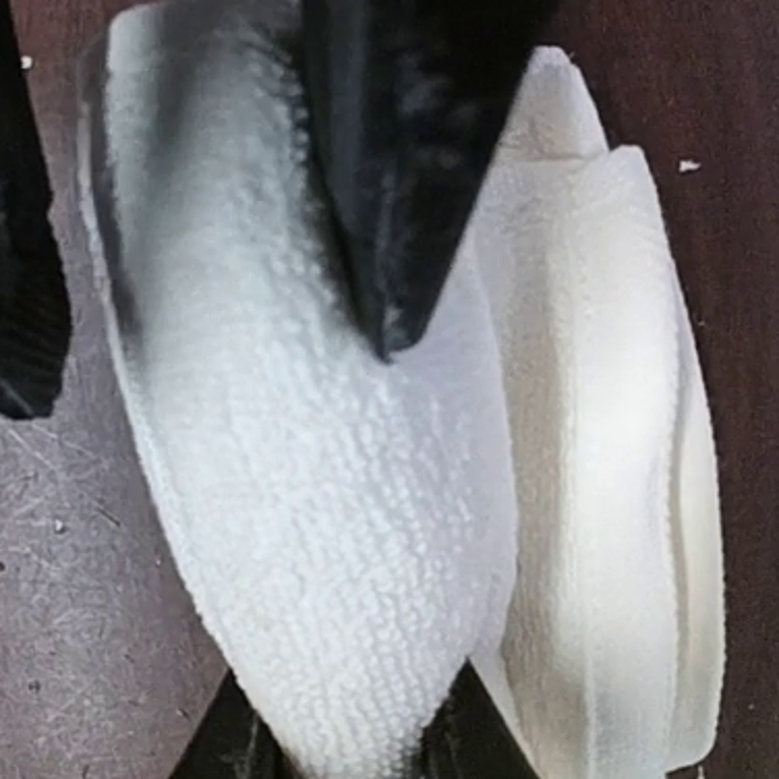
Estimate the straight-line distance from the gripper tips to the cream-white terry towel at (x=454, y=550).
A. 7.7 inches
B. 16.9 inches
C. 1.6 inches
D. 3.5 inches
C
